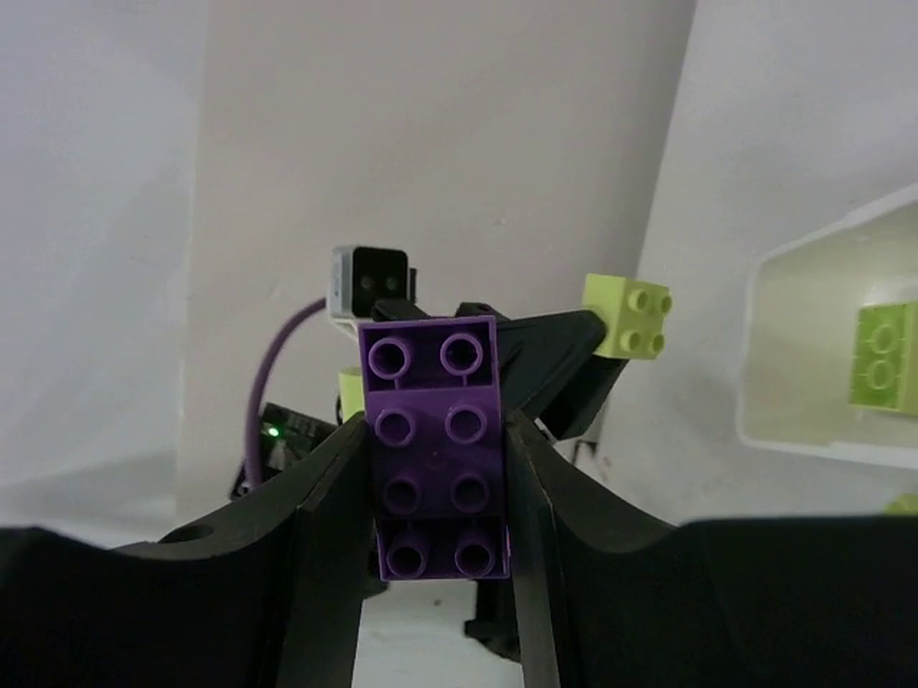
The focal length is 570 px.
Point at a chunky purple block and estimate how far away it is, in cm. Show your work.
Pixel: (432, 383)
Opposite edges: (426, 321), (442, 578)
Size in pixels = √((442 − 426)² + (578 − 321)²) = 257 px
Physical size ≈ 6.1 cm
Distance from the camera = focal length × physical size / size in pixels = 570 × 6.1 / 257 = 13.5 cm
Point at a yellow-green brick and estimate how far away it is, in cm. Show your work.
Pixel: (633, 307)
Opposite edges: (618, 357), (631, 280)
Size in pixels = √((631 − 618)² + (357 − 280)²) = 78 px
Physical size ≈ 3.1 cm
Distance from the camera = focal length × physical size / size in pixels = 570 × 3.1 / 78 = 22.7 cm
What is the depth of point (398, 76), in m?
0.671
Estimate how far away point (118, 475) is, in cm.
75.1
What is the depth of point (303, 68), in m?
0.667
